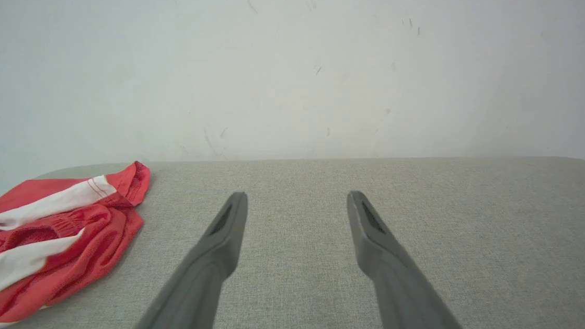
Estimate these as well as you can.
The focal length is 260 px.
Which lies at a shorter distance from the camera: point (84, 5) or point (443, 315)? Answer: Point (443, 315)
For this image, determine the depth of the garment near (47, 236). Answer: 243 mm
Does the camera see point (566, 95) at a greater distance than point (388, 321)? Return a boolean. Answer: True
